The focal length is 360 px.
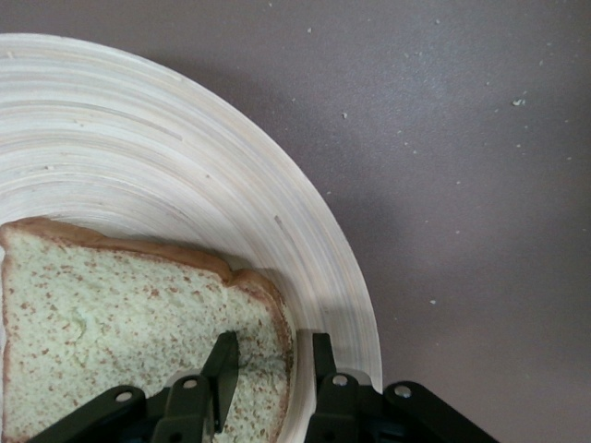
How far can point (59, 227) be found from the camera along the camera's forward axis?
6.57 inches

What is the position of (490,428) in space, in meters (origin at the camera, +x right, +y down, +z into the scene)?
(0.107, 0.115, 0.197)

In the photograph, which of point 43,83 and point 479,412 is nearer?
point 43,83

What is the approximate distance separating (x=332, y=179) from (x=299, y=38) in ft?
0.231

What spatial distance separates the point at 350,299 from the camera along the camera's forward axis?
0.149 m

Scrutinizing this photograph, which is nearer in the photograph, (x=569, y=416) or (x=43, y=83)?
(x=43, y=83)

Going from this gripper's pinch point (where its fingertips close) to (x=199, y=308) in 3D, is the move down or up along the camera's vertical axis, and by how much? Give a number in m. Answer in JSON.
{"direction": "up", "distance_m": 0.023}

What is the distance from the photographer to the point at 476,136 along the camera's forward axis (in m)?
0.175

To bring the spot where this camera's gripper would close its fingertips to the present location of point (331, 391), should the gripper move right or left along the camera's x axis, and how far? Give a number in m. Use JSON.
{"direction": "right", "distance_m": 0.021}

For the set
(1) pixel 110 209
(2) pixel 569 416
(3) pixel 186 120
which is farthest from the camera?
(2) pixel 569 416

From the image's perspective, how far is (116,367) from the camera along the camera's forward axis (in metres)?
0.163

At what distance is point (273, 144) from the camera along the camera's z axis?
5.45 inches

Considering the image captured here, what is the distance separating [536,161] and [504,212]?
2.9cm

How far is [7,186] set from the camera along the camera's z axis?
0.167 m

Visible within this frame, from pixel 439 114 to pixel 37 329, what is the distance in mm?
216

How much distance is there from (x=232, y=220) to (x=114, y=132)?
63mm

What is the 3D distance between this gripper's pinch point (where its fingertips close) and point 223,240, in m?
0.057

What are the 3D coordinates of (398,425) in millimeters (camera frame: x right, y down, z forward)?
(29, 58, 101)

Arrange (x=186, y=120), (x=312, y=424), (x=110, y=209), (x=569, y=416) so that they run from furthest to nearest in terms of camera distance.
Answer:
(x=569, y=416), (x=110, y=209), (x=186, y=120), (x=312, y=424)

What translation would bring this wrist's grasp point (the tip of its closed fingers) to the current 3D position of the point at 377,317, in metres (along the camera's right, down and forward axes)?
(0.053, -0.009, 0.027)

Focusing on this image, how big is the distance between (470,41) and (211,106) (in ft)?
0.416

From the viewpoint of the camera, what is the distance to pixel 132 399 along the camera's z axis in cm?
10.7

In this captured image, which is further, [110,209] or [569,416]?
[569,416]

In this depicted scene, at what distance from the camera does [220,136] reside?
144 mm

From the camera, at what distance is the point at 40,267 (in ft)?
0.525

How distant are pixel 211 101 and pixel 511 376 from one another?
0.205 meters

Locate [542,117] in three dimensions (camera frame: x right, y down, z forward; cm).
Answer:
(11.9, -5.1, 17.2)
